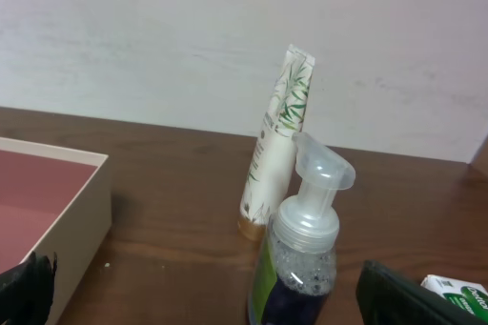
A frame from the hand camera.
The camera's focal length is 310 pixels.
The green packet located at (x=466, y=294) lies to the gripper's right.
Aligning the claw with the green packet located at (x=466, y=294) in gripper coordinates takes 24.2 centimeters right and 15.1 centimeters down.
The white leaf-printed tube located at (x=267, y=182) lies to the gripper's right.
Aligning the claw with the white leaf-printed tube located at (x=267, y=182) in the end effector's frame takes 6.4 centimeters right and 7.3 centimeters down.
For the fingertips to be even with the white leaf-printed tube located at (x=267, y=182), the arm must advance 21.3 centimeters.
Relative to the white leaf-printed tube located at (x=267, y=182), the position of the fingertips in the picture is lower.
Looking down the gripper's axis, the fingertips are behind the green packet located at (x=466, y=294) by 14.1 centimeters.
